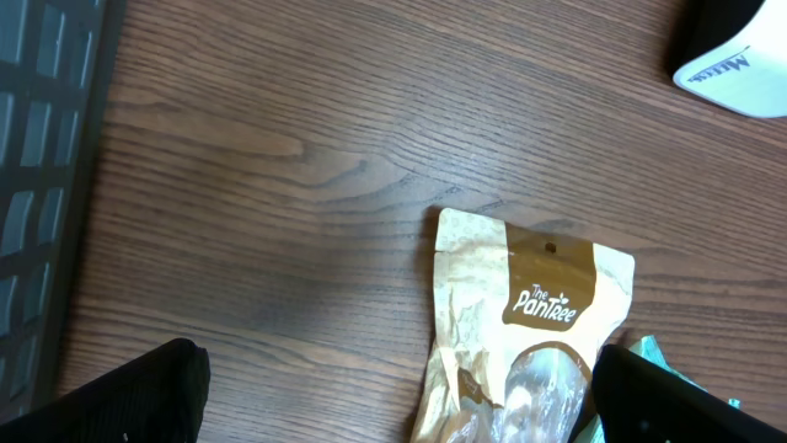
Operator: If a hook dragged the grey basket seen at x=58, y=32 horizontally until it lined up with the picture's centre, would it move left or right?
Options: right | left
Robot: right
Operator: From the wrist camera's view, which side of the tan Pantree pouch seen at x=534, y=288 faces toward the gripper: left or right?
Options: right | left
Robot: left
